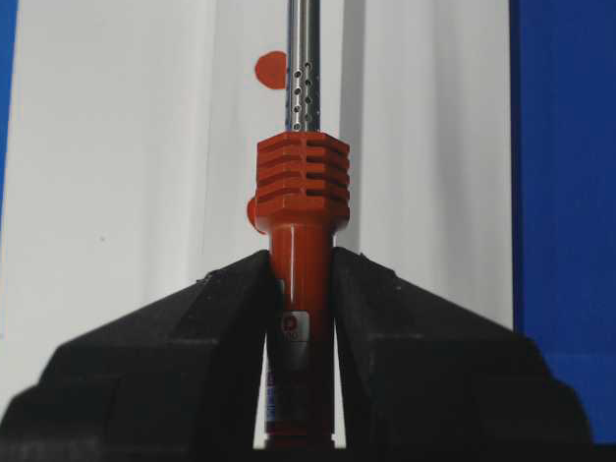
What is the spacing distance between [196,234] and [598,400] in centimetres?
19.8

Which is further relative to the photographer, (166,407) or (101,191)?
(101,191)

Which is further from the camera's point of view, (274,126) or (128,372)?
(274,126)

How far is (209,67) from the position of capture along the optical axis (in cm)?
28.6

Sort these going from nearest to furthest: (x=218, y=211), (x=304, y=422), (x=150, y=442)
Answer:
(x=150, y=442) → (x=304, y=422) → (x=218, y=211)

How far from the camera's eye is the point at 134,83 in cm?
28.1

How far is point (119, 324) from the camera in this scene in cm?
9.1

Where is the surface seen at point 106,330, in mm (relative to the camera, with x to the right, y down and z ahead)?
(-28, 14, 88)

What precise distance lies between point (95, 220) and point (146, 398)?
213 millimetres

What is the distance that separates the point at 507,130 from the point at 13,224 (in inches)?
8.87

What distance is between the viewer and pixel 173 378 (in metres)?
0.07

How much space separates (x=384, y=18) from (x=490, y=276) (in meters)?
0.13

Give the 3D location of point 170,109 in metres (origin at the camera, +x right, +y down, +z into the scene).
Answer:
(-0.061, -0.053, 0.282)

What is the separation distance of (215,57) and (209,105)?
21 mm

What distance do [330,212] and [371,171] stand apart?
5.61 inches

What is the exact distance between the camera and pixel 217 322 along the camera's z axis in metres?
0.09

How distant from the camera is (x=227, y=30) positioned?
274 millimetres

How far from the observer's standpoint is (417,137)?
0.972 feet

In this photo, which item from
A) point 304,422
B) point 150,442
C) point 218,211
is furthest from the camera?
point 218,211

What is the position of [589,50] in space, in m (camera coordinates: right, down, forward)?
(0.139, -0.089, 0.316)

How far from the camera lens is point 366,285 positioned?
0.380 feet

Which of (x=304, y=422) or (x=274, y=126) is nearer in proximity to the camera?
(x=304, y=422)

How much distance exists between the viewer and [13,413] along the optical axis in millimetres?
69
